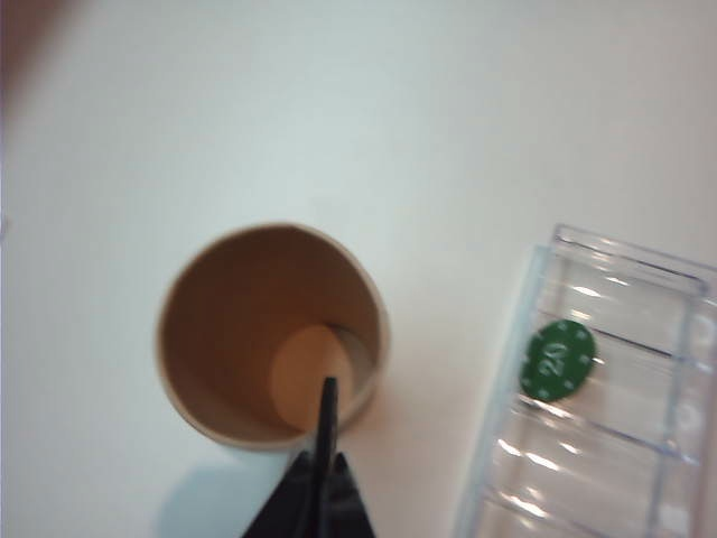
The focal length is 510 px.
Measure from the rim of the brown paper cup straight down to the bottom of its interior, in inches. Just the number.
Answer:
3
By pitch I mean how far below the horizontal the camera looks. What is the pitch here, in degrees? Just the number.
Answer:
67
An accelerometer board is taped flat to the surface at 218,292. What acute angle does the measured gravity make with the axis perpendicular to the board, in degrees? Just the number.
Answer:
66
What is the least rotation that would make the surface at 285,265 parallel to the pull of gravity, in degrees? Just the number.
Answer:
13
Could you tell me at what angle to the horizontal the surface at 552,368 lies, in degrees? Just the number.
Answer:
39
